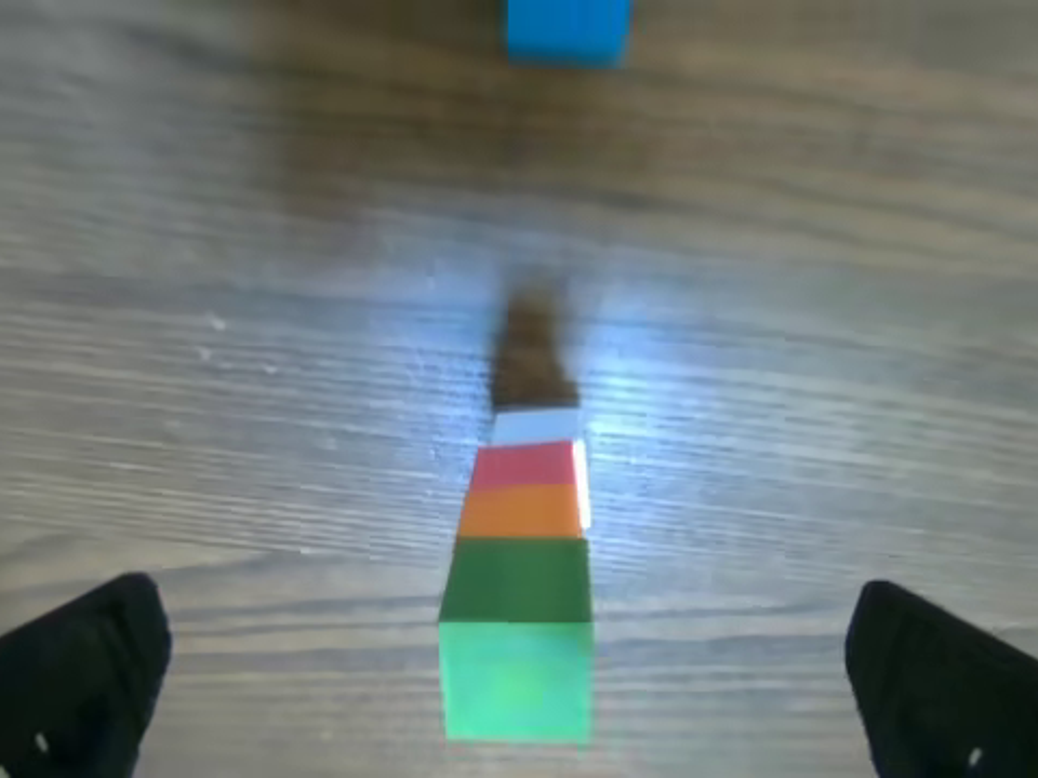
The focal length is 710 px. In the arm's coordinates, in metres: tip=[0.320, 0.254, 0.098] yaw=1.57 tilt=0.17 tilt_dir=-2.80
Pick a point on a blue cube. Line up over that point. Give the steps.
Blue cube: at (574, 44)
Spot straight below the gripper: (534, 369)
Offset right in the image ~ 0.006 m
Offset up in the image ~ 0.084 m
Image right, in the arm's axes = (cos(yaw), sin(yaw)) = (cos(1.57), sin(1.57)) = (0.001, 1.000)
Image up, in the arm's axes = (-sin(yaw), cos(yaw)) = (-1.000, 0.001)
Move = offset right * image right + offset up * image up = 0.006 * (0.001, 1.000) + 0.084 * (-1.000, 0.001) = (-0.084, 0.006) m
Goal = tip + move = (0.320, 0.254) + (-0.084, 0.006) = (0.236, 0.260) m
Distance to move = sqrt((-0.084)**2 + 0.006**2) = 0.084 m
Lined up before the move (within 0.02 m)? 0.084 >= 0.02, so no
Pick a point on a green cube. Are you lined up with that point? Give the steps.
Green cube: at (515, 666)
Spot straight below the gripper: (534, 369)
Offset right in the image ~ 0.000 m
Offset up in the image ~ -0.025 m
Image right, in the arm's axes = (cos(yaw), sin(yaw)) = (cos(1.57), sin(1.57)) = (0.001, 1.000)
Image up, in the arm's axes = (-sin(yaw), cos(yaw)) = (-1.000, 0.001)
Move = offset right * image right + offset up * image up = 0.000 * (0.001, 1.000) + (-0.025) * (-1.000, 0.001) = (0.025, 0.000) m
Goal = tip + move = (0.320, 0.254) + (0.025, 0.000) = (0.345, 0.254) m
Distance to move = sqrt(0.025**2 + 0.000**2) = 0.025 m
Lined up (within 0.02 m)? 0.025 >= 0.02, so no
